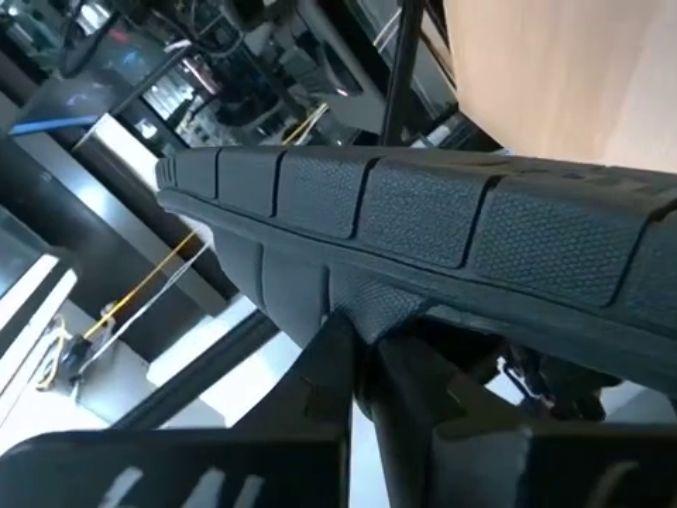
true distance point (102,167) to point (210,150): 3.73 m.
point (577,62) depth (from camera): 0.19 m.
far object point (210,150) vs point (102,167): Point (102,167).
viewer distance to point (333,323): 0.10 m.
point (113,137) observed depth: 3.37 m.
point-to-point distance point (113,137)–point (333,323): 3.80 m.
